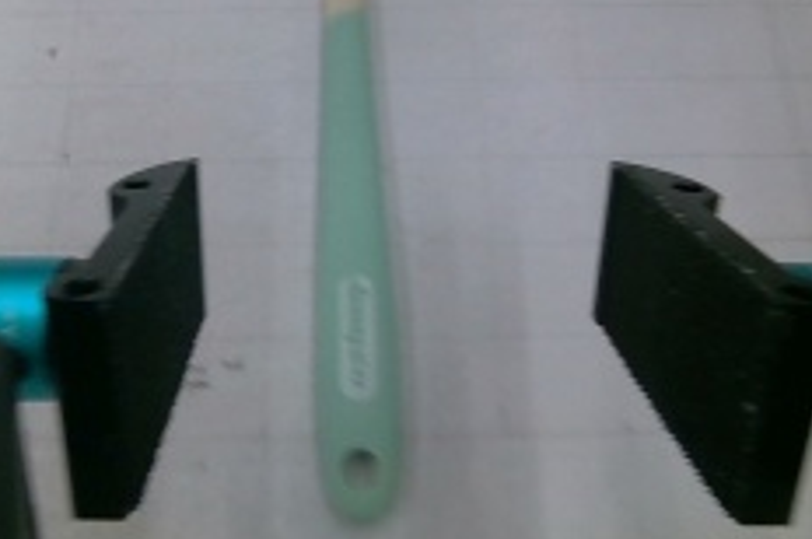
The estimated depth of the mint-green handle seen at x=358, y=344 from the camera is 154 millimetres.
The true width of the mint-green handle seen at x=358, y=344 is 15 millimetres.
The actual length of the mint-green handle seen at x=358, y=344 is close to 110 millimetres.
